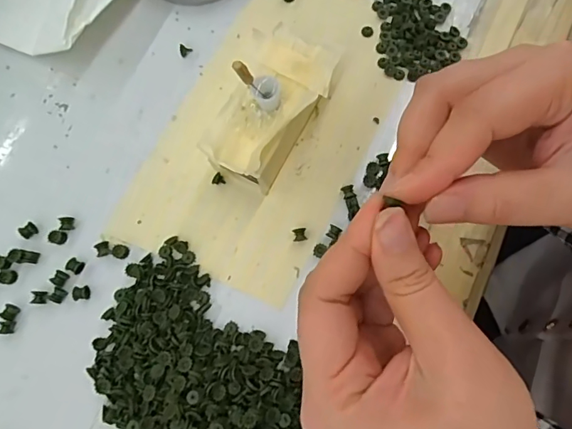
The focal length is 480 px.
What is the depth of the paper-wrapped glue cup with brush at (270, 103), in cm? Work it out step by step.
Opposite edges: (296, 37), (239, 181)
True size across the line of sight ≈ 8.3 cm
Size in the image = sqrt((296 - 239)^2 + (181 - 37)^2) = 155 px
Distance from the camera = focal length * true size / size in the image = 480 * 8.3 / 155 = 25.7 cm
